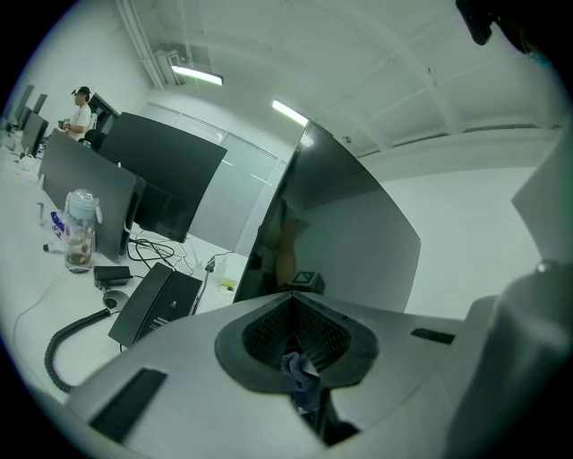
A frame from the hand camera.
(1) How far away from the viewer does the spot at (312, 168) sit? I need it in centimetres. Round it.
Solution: Approx. 18 centimetres.
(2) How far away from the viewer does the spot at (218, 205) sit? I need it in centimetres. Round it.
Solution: Approx. 237 centimetres.
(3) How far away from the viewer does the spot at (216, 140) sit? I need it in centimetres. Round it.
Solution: Approx. 222 centimetres.
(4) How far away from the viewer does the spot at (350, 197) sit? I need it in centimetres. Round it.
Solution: Approx. 22 centimetres.
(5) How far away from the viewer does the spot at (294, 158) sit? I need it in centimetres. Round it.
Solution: Approx. 17 centimetres.
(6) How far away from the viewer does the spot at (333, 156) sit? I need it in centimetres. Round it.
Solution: Approx. 20 centimetres.
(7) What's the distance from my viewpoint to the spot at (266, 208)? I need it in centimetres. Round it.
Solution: Approx. 266 centimetres.
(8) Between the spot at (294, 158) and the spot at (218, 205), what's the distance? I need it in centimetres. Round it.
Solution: Approx. 260 centimetres.
